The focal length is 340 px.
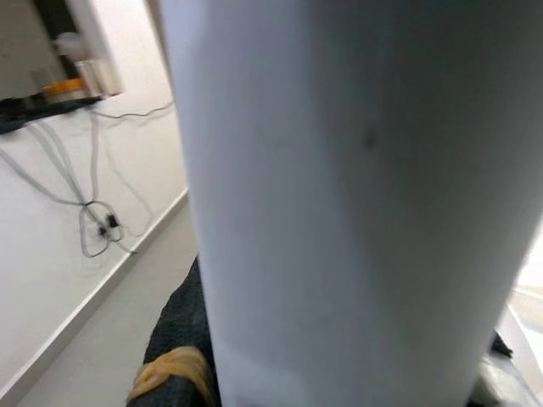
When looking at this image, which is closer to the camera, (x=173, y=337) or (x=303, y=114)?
(x=303, y=114)

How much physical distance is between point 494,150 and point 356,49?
0.024 metres

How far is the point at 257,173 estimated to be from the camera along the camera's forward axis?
4.9 cm

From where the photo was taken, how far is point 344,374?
2.27 inches

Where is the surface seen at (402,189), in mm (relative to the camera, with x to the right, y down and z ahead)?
(18, -1, 47)

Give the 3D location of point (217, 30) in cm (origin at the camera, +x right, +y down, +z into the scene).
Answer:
(-0.7, -2.2, 4.5)

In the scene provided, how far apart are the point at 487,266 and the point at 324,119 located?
0.117 ft

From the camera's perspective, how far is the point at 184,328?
0.224ft

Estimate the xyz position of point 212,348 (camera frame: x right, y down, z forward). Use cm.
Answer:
(-1.2, 3.0, 6.8)

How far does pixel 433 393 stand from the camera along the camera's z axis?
61 millimetres

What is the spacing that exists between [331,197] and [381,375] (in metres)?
0.033

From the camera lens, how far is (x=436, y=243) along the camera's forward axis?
0.165 ft

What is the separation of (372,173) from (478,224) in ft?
0.061

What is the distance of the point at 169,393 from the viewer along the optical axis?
61 mm

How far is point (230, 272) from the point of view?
0.190ft

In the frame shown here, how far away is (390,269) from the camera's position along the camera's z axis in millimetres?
51

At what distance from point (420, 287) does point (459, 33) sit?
0.035m

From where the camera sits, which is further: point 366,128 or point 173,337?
point 173,337

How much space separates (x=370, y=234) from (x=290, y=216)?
0.039 feet

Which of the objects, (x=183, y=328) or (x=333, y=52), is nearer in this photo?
(x=333, y=52)

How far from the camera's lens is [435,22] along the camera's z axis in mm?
41
